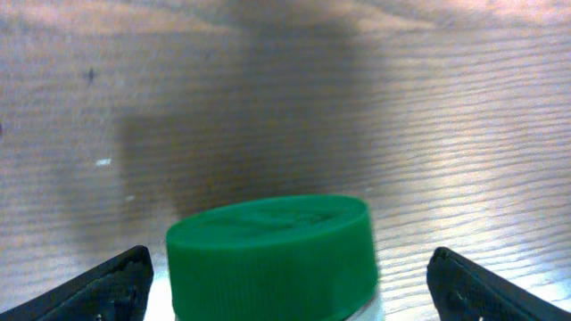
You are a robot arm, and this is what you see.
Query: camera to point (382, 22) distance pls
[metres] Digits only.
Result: 0.142
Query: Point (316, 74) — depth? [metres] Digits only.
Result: 0.135
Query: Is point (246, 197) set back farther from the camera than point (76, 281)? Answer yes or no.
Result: Yes.
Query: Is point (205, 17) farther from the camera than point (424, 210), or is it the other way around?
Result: point (424, 210)
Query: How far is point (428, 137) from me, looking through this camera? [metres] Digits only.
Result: 0.148
